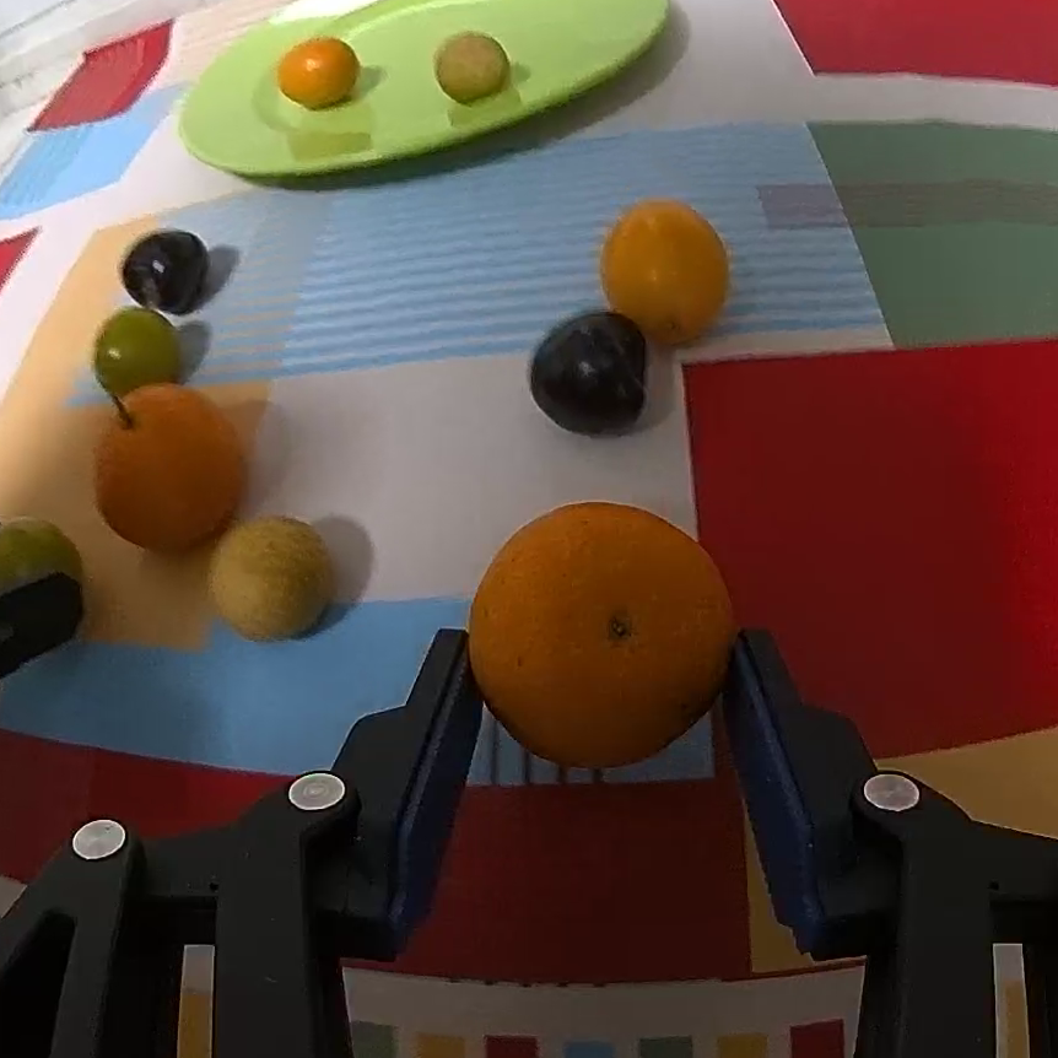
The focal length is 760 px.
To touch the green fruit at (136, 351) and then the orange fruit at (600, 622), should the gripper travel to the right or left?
right
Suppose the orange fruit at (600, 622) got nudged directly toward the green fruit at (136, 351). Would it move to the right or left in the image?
left
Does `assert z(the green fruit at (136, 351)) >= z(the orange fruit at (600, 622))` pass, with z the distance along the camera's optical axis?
yes
